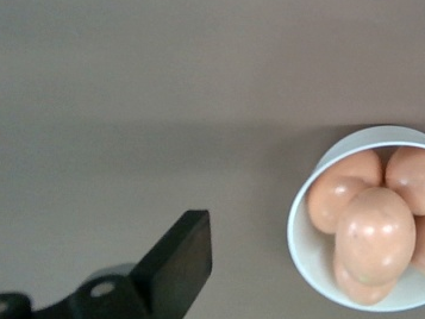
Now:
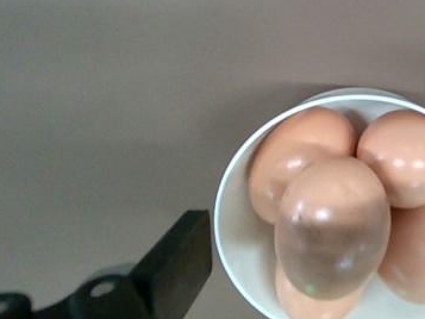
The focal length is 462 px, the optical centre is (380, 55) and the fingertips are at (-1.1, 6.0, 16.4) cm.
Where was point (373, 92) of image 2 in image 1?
[393, 132]
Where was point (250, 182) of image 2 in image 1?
[309, 205]
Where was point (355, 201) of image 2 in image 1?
[390, 220]
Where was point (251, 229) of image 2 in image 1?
[313, 237]
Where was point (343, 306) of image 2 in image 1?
[386, 287]
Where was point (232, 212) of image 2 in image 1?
[300, 227]
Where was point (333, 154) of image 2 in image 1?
[368, 183]
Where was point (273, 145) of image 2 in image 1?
[324, 179]
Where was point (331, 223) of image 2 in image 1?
[376, 237]
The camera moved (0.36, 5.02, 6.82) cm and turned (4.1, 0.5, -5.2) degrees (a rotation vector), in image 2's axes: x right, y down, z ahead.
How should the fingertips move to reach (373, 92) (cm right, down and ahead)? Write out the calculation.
Same point in image 1: (393, 132)
Lens distortion: small
Corrected for the turn = (393, 132) rotated by (-4.1, -0.5, 5.2) degrees = (380, 167)
Parallax in y = 167 − 92 = 75 px
Pixels from centre = 167 − 55 = 112 px
Depth = (focal length × move down − pixels from centre × move ahead) / parallax = (462 × 5.02 − 112 × 6.82) / 75 = (2319.24 − 763.84) / 75 = 1555.4 / 75 = 20.7 cm
Right of the camera = (x − centre x) × depth / focal length = (373 − 380) × 20.7 / 462 = -0.3 cm
Down from the camera = (y − centre y) × depth / focal length = (92 − 55) × 20.7 / 462 = 1.7 cm
From the fingertips = (right, down, depth) − fingertips = (-0.3, 1.7, 20.7) − (-1.1, 6.0, 16.4) = (0.8, -4.3, 4.3) cm
Between the fingers? no
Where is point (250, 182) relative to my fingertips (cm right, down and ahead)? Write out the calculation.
Same point in image 1: (309, 205)
Lens distortion: small
Corrected for the turn = (309, 205) rotated by (-4.1, -0.5, 5.2) degrees = (288, 235)
Parallax in y = 235 − 182 = 53 px
Pixels from centre = 235 − 55 = 180 px
Depth = (focal length × move down − pixels from centre × move ahead) / parallax = (462 × 5.02 − 180 × 6.82) / 53 = (2319.24 − 1227.6) / 53 = 1091.64 / 53 = 20.6 cm
Right of the camera = (x − centre x) × depth / focal length = (250 − 380) × 20.6 / 462 = -5.8 cm
Down from the camera = (y − centre y) × depth / focal length = (182 − 55) × 20.6 / 462 = 5.7 cm
From the fingertips = (right, down, depth) − fingertips = (-5.8, 5.7, 20.6) − (-1.1, 6.0, 16.4) = (-4.7, -0.3, 4.2) cm
Between the fingers? no
